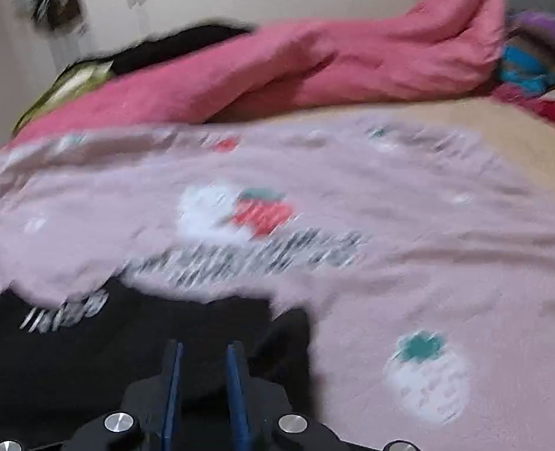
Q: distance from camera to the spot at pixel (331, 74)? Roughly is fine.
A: 872 millimetres
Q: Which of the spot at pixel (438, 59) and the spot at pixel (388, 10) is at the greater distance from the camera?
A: The spot at pixel (388, 10)
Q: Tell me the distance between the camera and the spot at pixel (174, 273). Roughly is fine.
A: 342 millimetres
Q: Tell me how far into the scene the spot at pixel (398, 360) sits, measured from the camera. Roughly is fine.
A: 238 millimetres
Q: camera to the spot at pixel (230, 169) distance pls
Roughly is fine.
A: 548 millimetres
